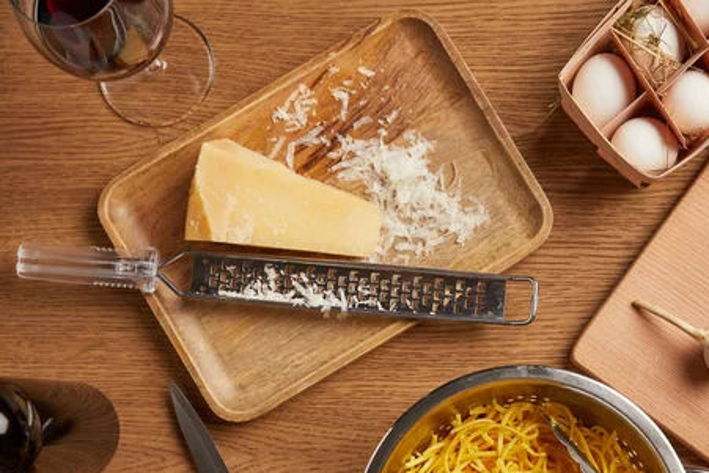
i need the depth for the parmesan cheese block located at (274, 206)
It's about 103.2 cm away.
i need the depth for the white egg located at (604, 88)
It's about 99.5 cm away.
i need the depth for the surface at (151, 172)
It's about 105.2 cm away.
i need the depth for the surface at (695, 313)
It's about 104.0 cm away.
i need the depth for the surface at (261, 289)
It's about 103.7 cm away.
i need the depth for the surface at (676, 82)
It's about 99.5 cm away.
